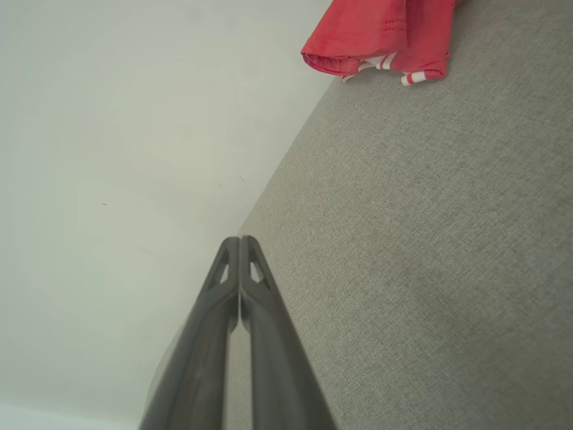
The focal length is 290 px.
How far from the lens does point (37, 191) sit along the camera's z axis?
52.4 centimetres

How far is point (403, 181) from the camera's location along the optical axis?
0.224 m

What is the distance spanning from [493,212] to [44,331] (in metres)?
0.949

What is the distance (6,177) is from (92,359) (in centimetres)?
58.2

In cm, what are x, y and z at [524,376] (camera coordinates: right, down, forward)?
(10.1, 6.8, 12.6)

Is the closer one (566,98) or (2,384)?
(566,98)

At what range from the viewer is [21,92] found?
1.466ft

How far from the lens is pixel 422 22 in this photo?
242 millimetres

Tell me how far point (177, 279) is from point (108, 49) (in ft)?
1.651

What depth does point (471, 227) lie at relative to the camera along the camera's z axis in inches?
6.69

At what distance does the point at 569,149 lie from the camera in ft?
0.491

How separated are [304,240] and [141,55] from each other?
0.452 meters

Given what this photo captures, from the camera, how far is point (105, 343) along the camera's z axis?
29.65 inches

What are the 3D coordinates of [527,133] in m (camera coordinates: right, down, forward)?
(0.127, -0.043, 0.169)

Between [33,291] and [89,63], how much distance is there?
1.761ft

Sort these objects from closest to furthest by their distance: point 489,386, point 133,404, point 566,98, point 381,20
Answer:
point 489,386 → point 566,98 → point 381,20 → point 133,404

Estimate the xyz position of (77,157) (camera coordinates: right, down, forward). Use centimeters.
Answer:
(-41.0, -11.5, 53.2)

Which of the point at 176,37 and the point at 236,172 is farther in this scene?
the point at 236,172

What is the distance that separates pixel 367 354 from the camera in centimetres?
18.5

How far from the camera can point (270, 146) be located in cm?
60.8

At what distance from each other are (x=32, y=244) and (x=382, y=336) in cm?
72.0

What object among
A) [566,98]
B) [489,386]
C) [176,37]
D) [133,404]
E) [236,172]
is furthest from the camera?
[133,404]

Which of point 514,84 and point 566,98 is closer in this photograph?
point 566,98
